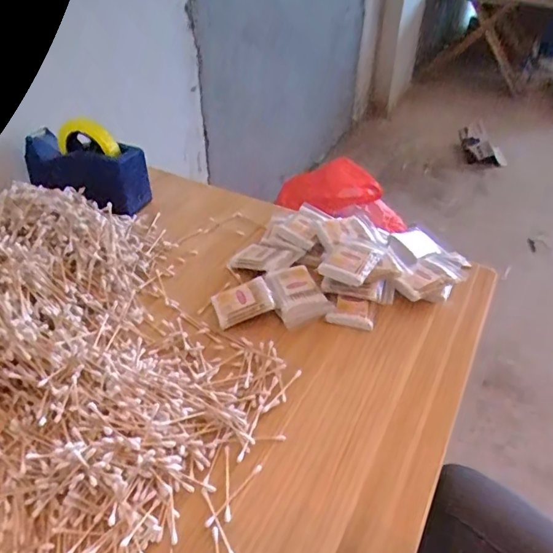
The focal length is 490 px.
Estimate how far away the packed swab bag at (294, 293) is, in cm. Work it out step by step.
Endpoints: (283, 269), (306, 322)
Actual span ≈ 7.8 cm
Span in pixels = √((306 - 283)² + (322 - 269)²) = 58 px
Depth = focal length × actual span / span in pixels = 490 × 7.8 / 58 = 65.9 cm
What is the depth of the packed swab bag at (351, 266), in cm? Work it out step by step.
Endpoints: (317, 271), (384, 251)
Actual span ≈ 9.6 cm
Span in pixels = √((384 - 317)² + (271 - 251)²) = 70 px
Depth = focal length × actual span / span in pixels = 490 × 9.6 / 70 = 67.2 cm
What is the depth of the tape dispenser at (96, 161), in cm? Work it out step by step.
Endpoints: (25, 139), (150, 184)
Actual span ≈ 22.7 cm
Span in pixels = √((150 - 25)² + (184 - 139)²) = 133 px
Depth = focal length × actual span / span in pixels = 490 × 22.7 / 133 = 83.6 cm
